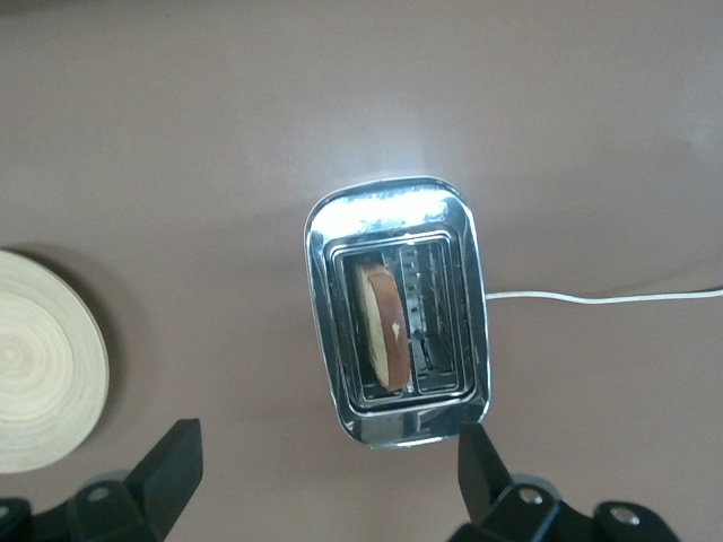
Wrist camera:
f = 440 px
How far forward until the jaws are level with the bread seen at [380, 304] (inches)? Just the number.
7

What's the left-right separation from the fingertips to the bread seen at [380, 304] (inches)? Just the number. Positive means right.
1

